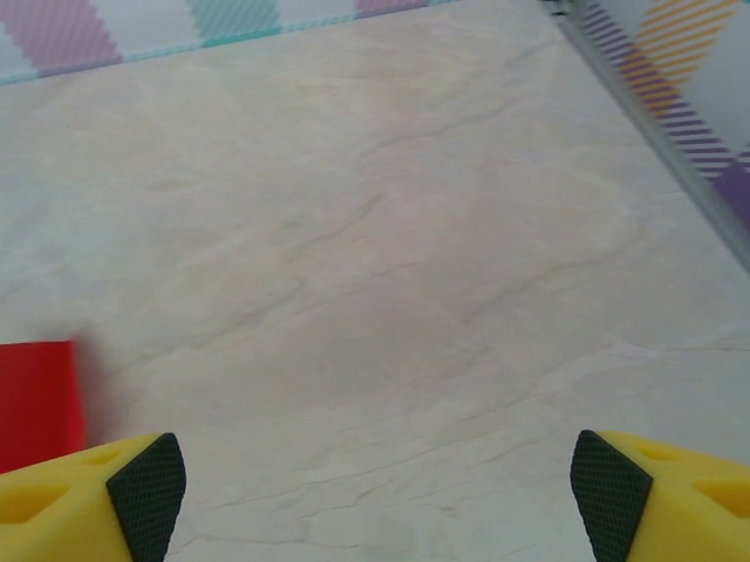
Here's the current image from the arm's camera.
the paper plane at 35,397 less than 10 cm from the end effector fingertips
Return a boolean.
False
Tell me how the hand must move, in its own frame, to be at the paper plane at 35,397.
21.1 cm left, 11.8 cm down, 15.5 cm forward
